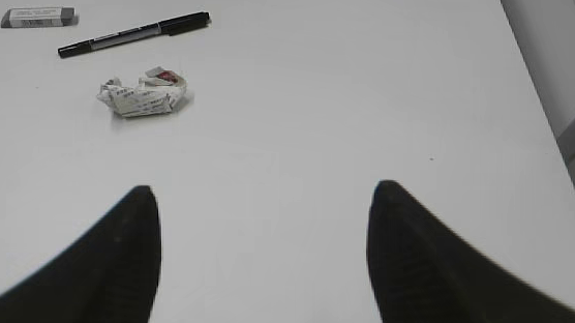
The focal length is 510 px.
Report the distance the grey-and-white eraser at (30, 17) lies ahead of the fingertips along the gripper's heading. Give it in centimetres.
Answer: Still 36.0 cm.
Gripper needs to go left or right to reach the grey-and-white eraser at (30, 17)?
Answer: I'd say left.
